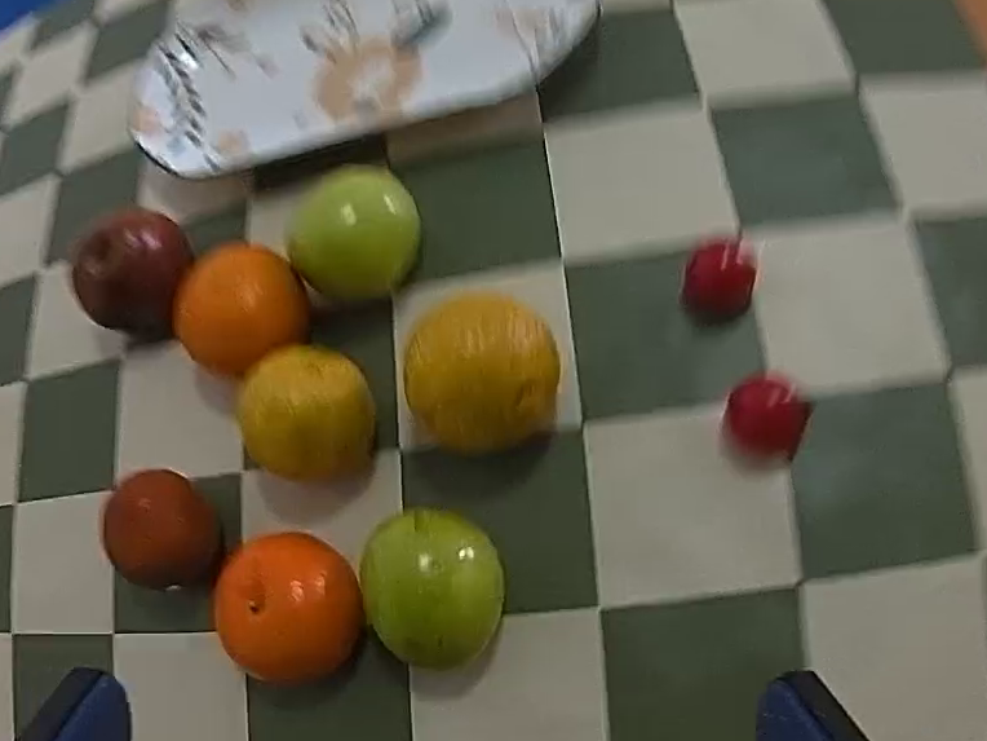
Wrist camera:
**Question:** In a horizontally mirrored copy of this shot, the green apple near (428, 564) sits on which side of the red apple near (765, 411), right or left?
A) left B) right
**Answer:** B

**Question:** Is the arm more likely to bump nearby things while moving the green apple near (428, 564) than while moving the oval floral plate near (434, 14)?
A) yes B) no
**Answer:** B

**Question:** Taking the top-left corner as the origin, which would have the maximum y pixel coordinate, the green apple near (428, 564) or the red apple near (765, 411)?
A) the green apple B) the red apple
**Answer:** A

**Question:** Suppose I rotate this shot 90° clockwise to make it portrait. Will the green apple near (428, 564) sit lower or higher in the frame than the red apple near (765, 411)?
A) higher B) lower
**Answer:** A

